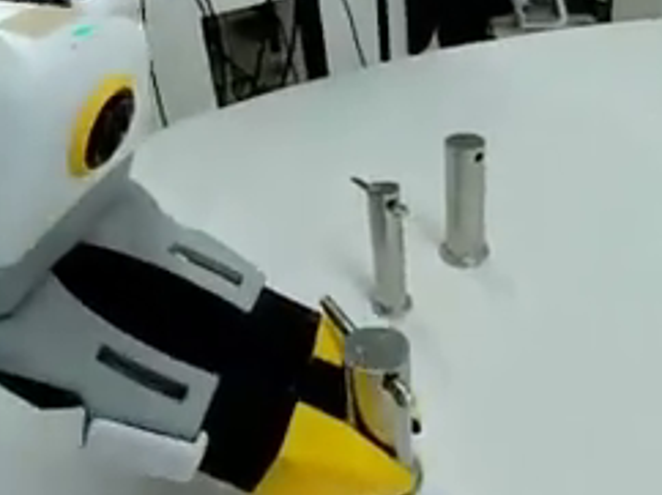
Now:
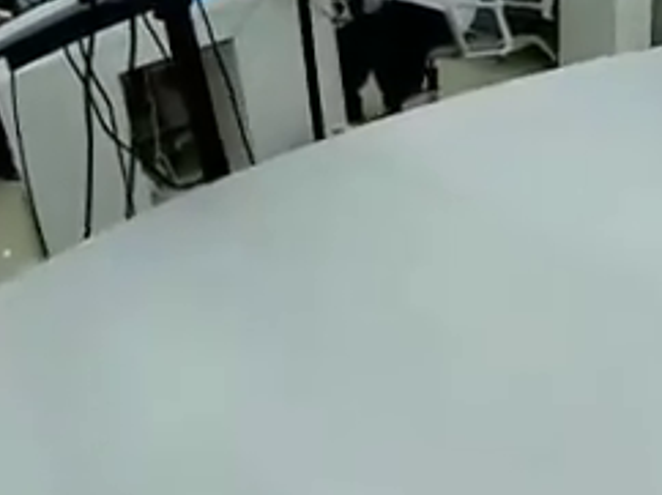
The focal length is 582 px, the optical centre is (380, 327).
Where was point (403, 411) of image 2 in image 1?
[516, 175]
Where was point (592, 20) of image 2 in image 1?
[644, 4]
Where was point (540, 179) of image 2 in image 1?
[596, 82]
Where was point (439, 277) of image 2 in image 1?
[530, 122]
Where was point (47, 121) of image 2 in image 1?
hidden
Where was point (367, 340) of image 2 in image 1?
[487, 145]
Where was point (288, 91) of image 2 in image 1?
[358, 46]
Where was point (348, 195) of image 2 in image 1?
[459, 81]
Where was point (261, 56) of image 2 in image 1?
[335, 11]
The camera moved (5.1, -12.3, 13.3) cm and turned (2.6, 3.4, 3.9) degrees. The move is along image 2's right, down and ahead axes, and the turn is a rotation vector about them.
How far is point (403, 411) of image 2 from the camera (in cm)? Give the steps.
Match in image 1: (516, 175)
Lens distortion: too large to triangulate
Estimated depth ≈ 24.0 cm
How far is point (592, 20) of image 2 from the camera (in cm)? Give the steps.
Match in image 1: (644, 4)
Lens distortion: too large to triangulate
Estimated depth ≈ 284.1 cm
